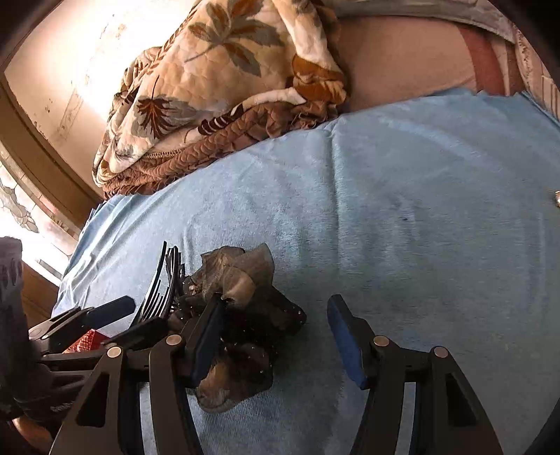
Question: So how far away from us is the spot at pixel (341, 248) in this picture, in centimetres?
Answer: 15.0 centimetres

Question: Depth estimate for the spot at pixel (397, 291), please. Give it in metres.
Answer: 0.115 metres

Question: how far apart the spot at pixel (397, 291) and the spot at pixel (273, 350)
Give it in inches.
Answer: 3.3 inches

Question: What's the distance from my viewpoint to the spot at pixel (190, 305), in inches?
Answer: 4.9 inches

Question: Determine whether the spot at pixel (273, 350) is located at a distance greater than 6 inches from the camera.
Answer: nope

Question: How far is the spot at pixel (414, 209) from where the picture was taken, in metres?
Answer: 0.137 metres

